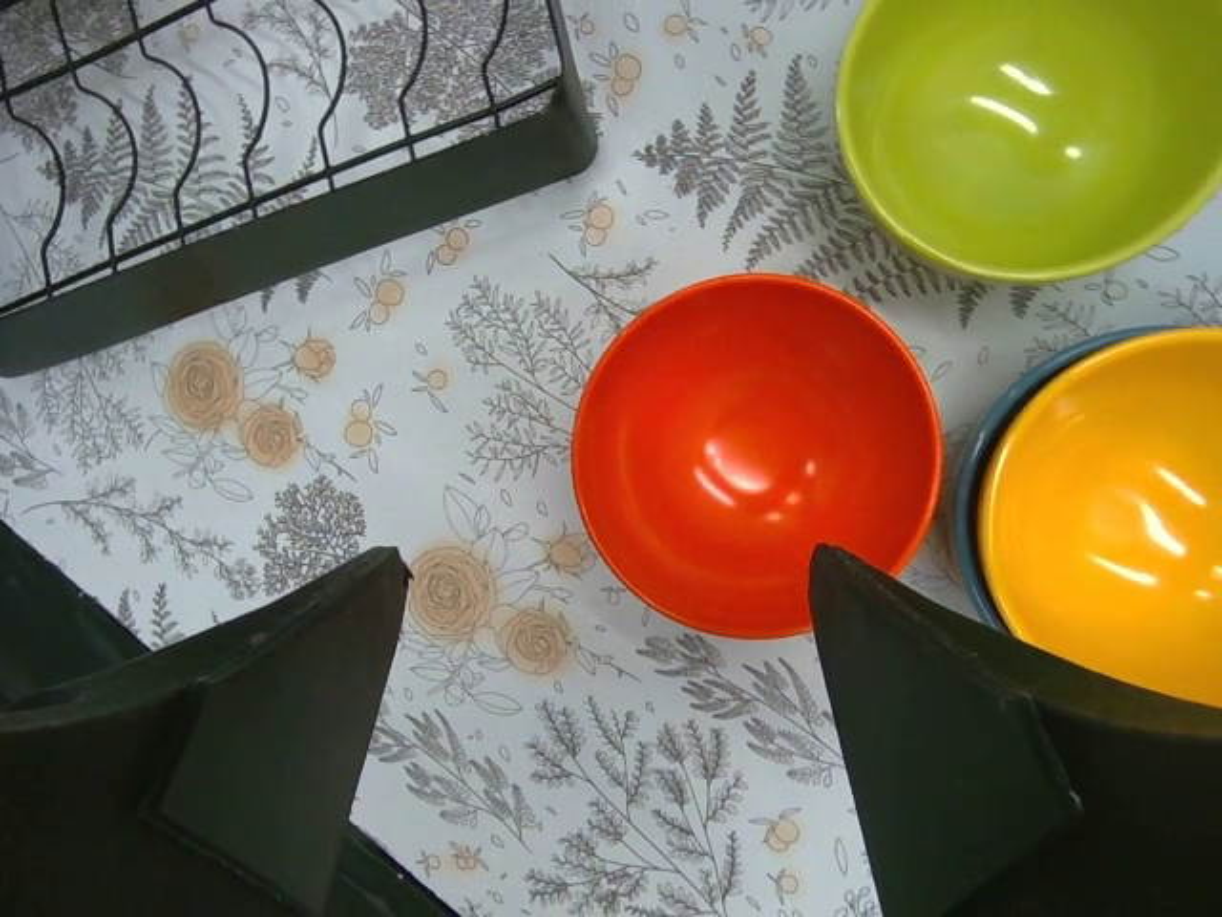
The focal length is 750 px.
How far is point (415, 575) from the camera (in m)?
0.313
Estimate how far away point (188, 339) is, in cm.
33.5
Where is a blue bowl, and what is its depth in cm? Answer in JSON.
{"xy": [974, 463], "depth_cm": 22.9}
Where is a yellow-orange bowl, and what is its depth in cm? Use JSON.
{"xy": [1100, 495], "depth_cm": 23.3}
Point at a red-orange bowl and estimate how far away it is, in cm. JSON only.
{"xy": [757, 428], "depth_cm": 26.1}
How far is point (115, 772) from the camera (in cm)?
6.4
